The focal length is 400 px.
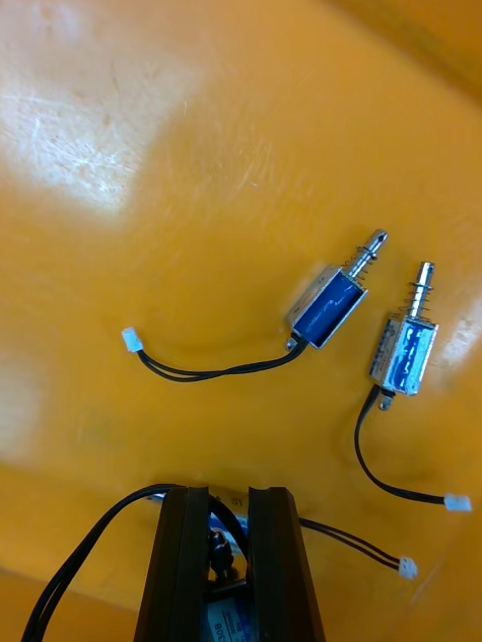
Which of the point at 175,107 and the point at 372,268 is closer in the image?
the point at 175,107

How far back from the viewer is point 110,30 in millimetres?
132

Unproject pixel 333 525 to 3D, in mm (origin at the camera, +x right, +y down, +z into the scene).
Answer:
(44, 98, 192)

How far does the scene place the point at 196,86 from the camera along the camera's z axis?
139 millimetres

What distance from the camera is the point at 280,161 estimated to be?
149mm

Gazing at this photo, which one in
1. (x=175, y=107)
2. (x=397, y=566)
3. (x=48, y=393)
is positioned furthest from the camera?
(x=397, y=566)

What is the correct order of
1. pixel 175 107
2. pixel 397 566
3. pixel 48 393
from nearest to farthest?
pixel 175 107, pixel 48 393, pixel 397 566

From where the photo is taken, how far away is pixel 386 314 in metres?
0.168

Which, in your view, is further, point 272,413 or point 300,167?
point 272,413

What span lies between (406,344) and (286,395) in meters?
0.053

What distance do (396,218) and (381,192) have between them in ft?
0.040

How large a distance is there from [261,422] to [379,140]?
123 mm

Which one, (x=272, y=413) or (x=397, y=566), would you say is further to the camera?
(x=397, y=566)

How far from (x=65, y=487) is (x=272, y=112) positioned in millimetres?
176

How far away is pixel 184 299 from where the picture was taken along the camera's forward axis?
158 millimetres

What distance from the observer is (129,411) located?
0.166m

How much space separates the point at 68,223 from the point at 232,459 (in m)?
0.119

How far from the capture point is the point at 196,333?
16.1cm

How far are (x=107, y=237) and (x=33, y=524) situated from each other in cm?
13.2

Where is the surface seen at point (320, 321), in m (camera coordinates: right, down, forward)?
(0.030, 0.000, 0.154)

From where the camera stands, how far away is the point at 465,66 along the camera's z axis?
0.476 feet

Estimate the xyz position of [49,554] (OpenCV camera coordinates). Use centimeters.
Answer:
(-8.7, 10.6, 18.0)

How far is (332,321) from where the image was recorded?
0.154 metres
